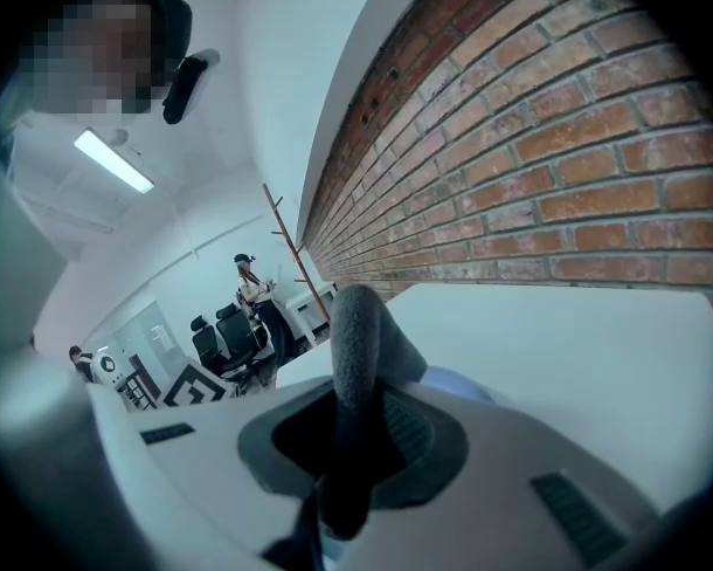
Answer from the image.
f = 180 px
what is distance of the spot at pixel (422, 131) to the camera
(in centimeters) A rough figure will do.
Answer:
around 35 cm
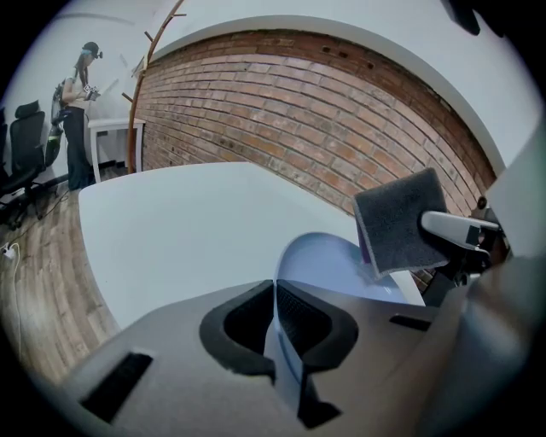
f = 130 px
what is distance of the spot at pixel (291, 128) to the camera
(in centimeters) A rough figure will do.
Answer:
around 48 cm
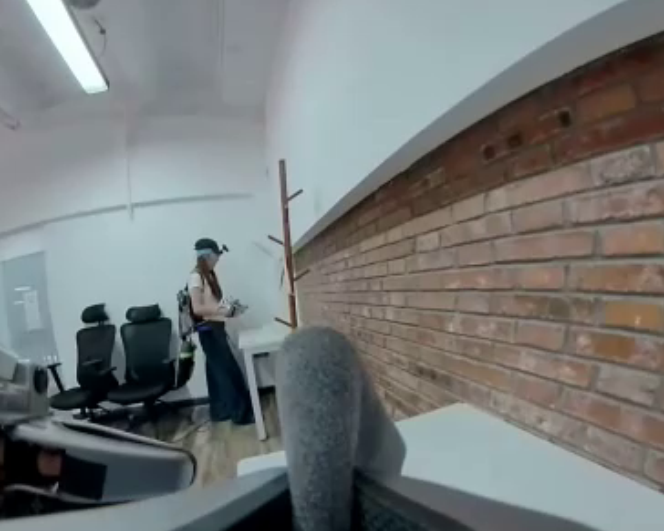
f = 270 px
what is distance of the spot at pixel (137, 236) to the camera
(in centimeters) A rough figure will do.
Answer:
around 239 cm
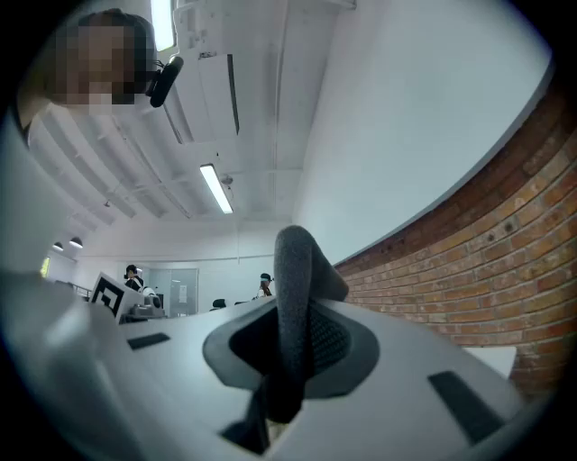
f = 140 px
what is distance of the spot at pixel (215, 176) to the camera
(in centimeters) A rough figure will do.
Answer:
around 183 cm
